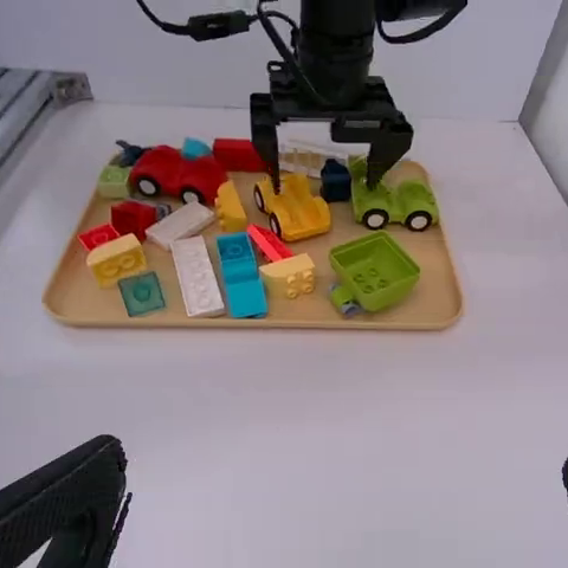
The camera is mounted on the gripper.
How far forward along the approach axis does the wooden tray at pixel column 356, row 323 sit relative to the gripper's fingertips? 0.290 m
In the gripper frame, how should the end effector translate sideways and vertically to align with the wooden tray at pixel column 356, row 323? 0.008 m right; 0.136 m down
